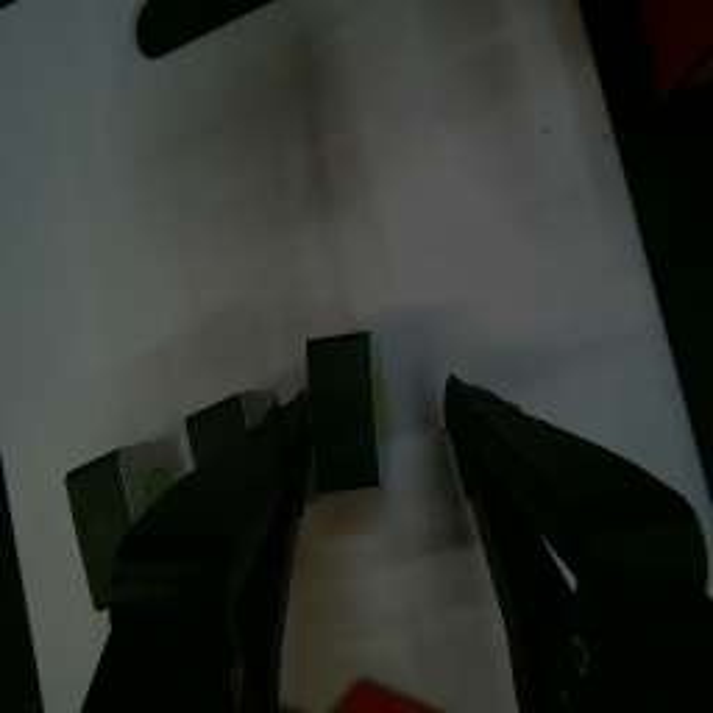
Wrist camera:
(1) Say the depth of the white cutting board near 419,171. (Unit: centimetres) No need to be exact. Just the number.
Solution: 17
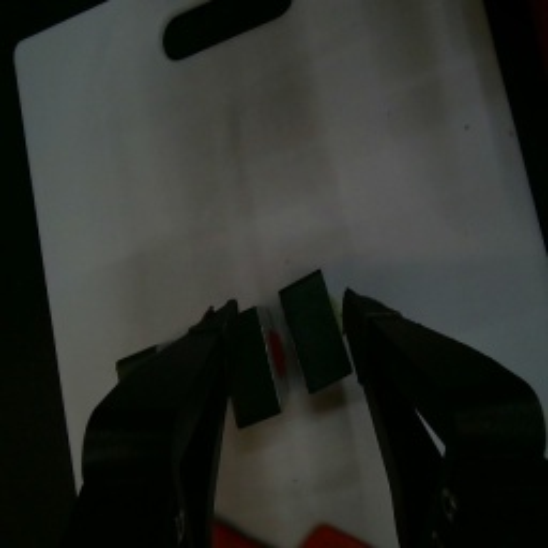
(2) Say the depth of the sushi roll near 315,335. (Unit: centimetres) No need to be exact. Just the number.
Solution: 15
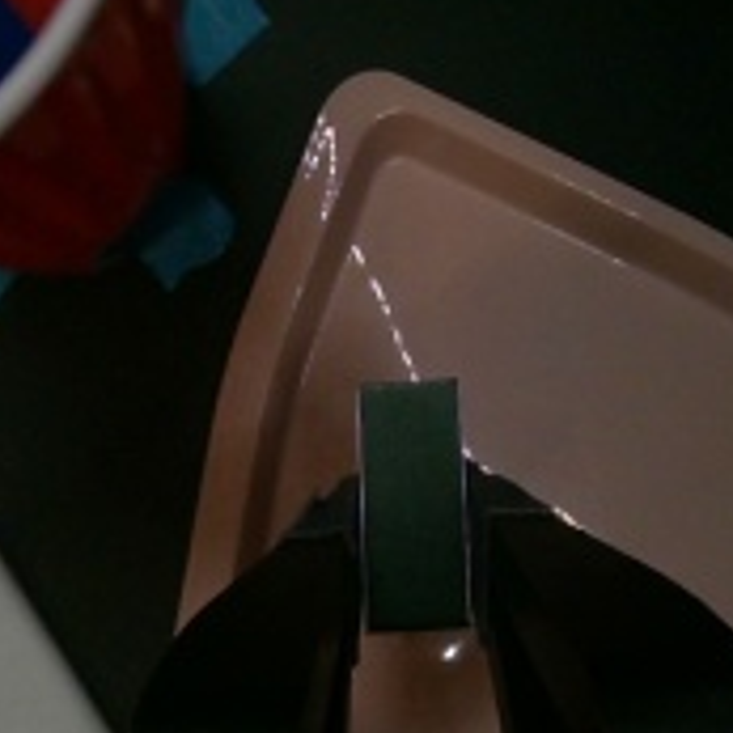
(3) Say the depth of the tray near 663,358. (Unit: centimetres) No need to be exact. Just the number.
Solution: 19
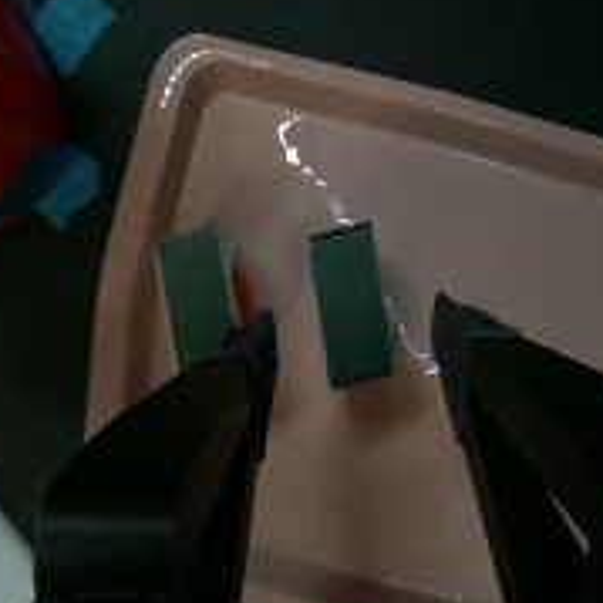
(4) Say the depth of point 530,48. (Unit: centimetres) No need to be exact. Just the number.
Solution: 23
